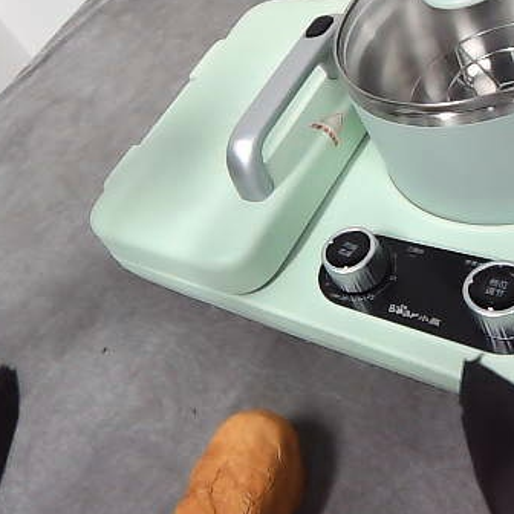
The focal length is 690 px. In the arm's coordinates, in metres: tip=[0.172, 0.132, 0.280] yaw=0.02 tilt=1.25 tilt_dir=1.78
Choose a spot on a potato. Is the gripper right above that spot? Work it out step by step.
Potato: at (237, 505)
Where the gripper would land: below the picture
Error right in the picture ≈ -0.117 m
Error up in the picture ≈ 0.093 m
Picture right, in the arm's axes = (cos(yaw), sin(yaw)) = (cos(0.02), sin(0.02)) = (1.000, 0.020)
Picture up, in the arm's axes = (-sin(yaw), cos(yaw)) = (-0.020, 1.000)
Move = error right × picture right + error up × picture up = -0.117 × (1.000, 0.020) + 0.093 × (-0.020, 1.000) = (-0.119, 0.091) m
New position = tip + move = (0.172, 0.132) + (-0.119, 0.091) = (0.053, 0.223) m
Distance to move = √((-0.119)² + 0.091²) = 0.150 m
Lined up (within 0.02 m)? 0.150 ≥ 0.02, so no
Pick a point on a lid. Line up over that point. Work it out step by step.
Lid: at (504, 9)
Where the gripper would land: below the picture
Error right in the picture ≈ 0.092 m
Error up in the picture ≈ 0.273 m
Picture right, in the arm's axes = (cos(yaw), sin(yaw)) = (cos(0.02), sin(0.02)) = (1.000, 0.020)
Picture up, in the arm's axes = (-sin(yaw), cos(yaw)) = (-0.020, 1.000)
Move = error right × picture right + error up × picture up = 0.092 × (1.000, 0.020) + 0.273 × (-0.020, 1.000) = (0.087, 0.275) m
New position = tip + move = (0.172, 0.132) + (0.087, 0.275) = (0.259, 0.407) m
Distance to move = √(0.087² + 0.275²) = 0.288 m
Already lined up (within 0.02 m)? 0.288 ≥ 0.02, so no
